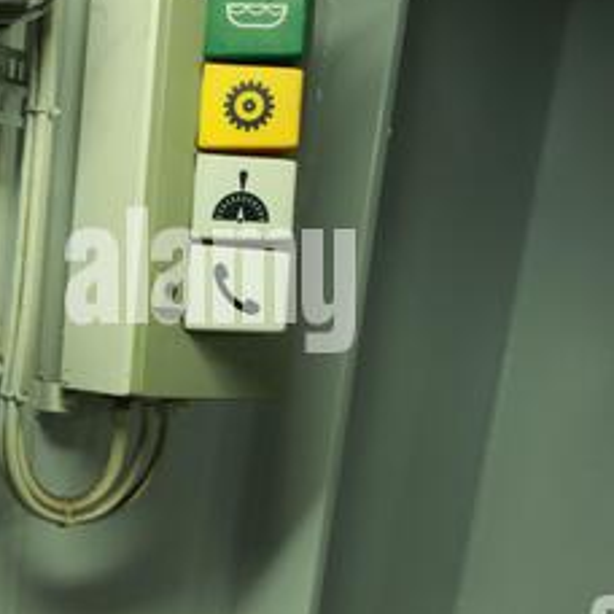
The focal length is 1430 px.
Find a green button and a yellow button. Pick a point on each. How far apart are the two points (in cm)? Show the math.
Green button: pixel (259, 20), depth: about 156.6 cm
Yellow button: pixel (251, 109), depth: about 157.5 cm
Gap across the image: about 9.6 cm
Depth gap = 157.5 - 156.6 = 0.9 cm
Straight-line distance = sqrt(gap across the image^2 + depth gap^2) = sqrt(9.6^2 + 0.9^2) = 9.6 cm
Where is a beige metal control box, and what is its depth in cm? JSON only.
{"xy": [149, 146], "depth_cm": 156.6}
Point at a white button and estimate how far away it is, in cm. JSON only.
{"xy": [238, 289], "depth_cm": 159.6}
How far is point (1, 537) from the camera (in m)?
1.73
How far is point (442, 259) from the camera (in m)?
2.09
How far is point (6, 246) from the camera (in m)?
1.69
